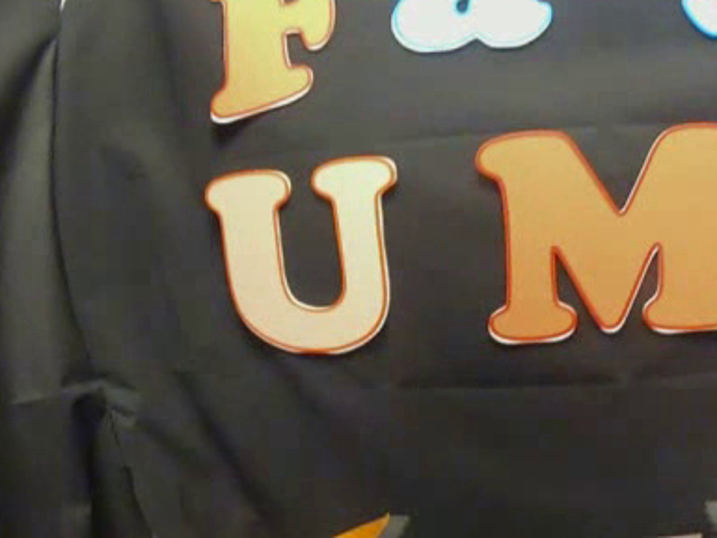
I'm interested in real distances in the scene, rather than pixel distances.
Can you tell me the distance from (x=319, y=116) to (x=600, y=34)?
1.481 feet

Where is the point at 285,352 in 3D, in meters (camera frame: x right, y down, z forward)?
(-0.124, 0.154, 0.999)

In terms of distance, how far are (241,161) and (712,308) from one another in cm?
77.9

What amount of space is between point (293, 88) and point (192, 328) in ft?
1.622

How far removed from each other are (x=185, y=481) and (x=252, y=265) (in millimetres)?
490

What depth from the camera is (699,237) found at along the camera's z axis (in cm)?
73.7

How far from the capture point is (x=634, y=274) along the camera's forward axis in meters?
0.772

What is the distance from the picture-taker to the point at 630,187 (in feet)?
2.527

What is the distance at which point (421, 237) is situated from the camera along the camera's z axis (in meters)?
0.882

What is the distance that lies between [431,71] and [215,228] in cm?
46.0

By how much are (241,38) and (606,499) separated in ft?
3.470

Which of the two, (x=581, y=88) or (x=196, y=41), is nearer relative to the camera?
(x=581, y=88)

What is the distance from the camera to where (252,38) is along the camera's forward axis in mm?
985

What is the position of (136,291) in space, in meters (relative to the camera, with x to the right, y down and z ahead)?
(-0.417, 0.044, 1.083)

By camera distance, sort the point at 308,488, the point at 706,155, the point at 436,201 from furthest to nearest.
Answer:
the point at 308,488 → the point at 436,201 → the point at 706,155

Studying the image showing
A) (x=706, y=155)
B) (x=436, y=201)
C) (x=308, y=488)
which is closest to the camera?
(x=706, y=155)

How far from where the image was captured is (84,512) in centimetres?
93.2

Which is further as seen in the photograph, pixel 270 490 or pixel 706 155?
pixel 270 490

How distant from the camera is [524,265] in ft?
2.715

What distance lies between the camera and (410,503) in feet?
3.085

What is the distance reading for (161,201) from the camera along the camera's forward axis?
3.466ft

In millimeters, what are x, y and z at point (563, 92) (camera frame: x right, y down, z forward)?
(277, -293, 801)

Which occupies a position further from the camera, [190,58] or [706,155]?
[190,58]
